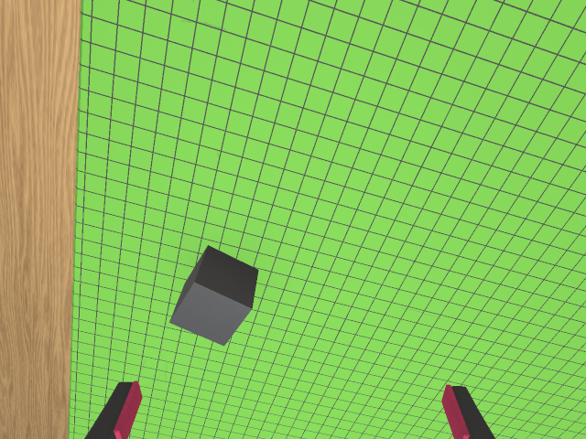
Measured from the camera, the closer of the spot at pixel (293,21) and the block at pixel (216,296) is the spot at pixel (293,21).
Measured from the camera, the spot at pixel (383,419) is 33.3 centimetres away.
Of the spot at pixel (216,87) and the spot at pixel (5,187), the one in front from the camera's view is the spot at pixel (216,87).
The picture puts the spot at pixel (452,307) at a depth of 27.1 centimetres.
